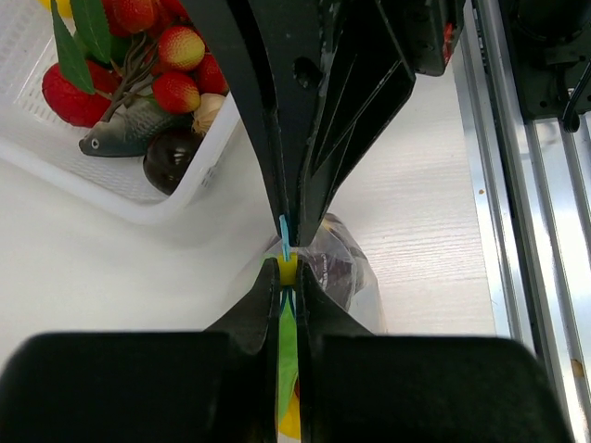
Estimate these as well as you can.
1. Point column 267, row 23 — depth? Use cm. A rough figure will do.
Approximately 9 cm.
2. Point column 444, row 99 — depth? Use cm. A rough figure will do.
Approximately 35 cm.
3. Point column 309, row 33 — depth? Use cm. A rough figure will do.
Approximately 8 cm.
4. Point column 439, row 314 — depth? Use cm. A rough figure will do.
Approximately 32 cm.
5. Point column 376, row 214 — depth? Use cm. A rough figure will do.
Approximately 34 cm.
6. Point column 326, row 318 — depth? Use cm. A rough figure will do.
Approximately 9 cm.
